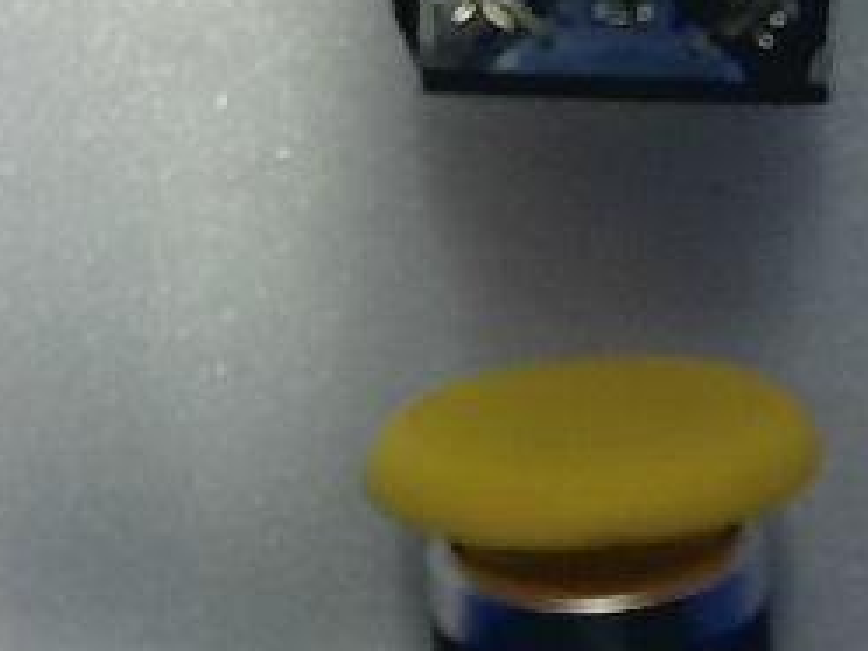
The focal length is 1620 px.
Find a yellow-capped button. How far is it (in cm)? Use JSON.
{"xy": [593, 449], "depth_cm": 14.0}
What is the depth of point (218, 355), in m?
0.159
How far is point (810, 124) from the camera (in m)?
0.158
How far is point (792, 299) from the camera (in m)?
0.160
